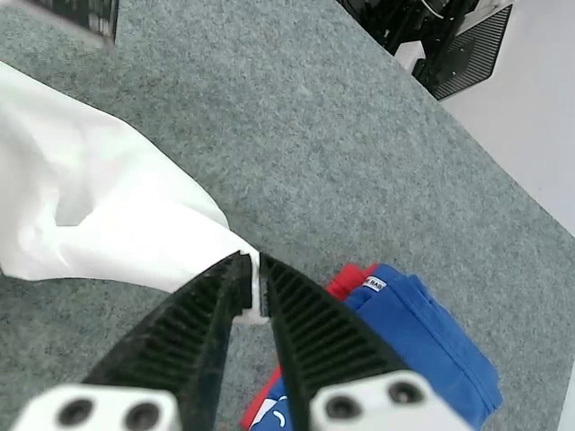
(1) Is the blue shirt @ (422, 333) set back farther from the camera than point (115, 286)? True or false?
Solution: true
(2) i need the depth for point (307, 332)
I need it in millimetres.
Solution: 99 millimetres
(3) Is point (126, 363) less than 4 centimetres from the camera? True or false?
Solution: false
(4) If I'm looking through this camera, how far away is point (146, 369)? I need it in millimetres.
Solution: 85 millimetres
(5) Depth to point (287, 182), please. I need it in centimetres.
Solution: 37.2 centimetres
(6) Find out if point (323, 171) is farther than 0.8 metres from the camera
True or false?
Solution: false
